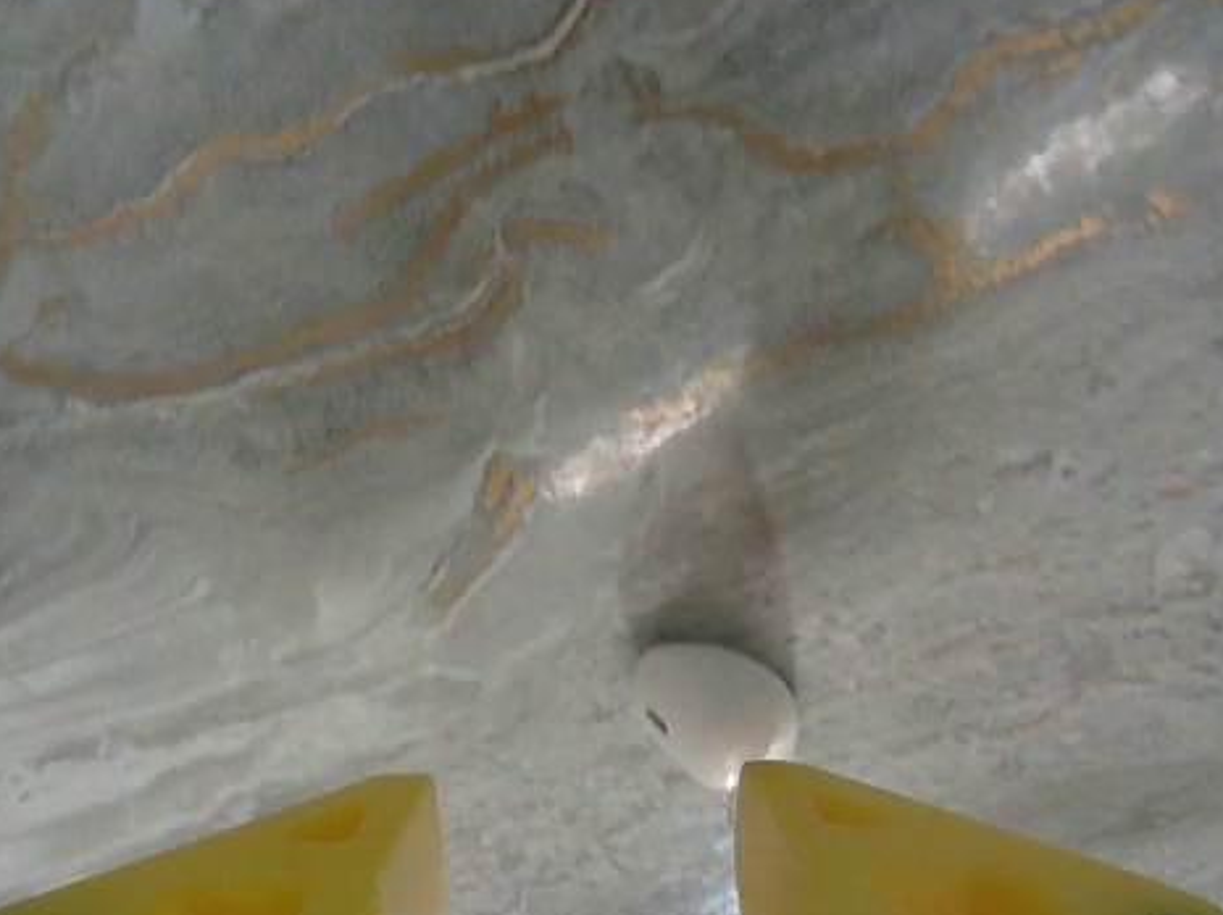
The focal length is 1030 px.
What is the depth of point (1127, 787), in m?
0.123
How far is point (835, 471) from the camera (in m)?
0.099
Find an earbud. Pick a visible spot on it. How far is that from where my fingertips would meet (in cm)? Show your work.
Where the fingertips would meet: pixel (592, 817), depth ≈ 9.4 cm
Earbud: pixel (719, 711), depth ≈ 11.1 cm
Forward = object depth − fingertip depth = 11.1 − 9.4 = 1.7 cm
Right of the fingertips ≈ 1.4 cm
Down from the fingertips ≈ -0.5 cm
Distance = √(forward² + right² + down²) = √(1.7² + 1.4² + (-0.5)²) = 2.3 cm
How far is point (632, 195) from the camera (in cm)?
8.4
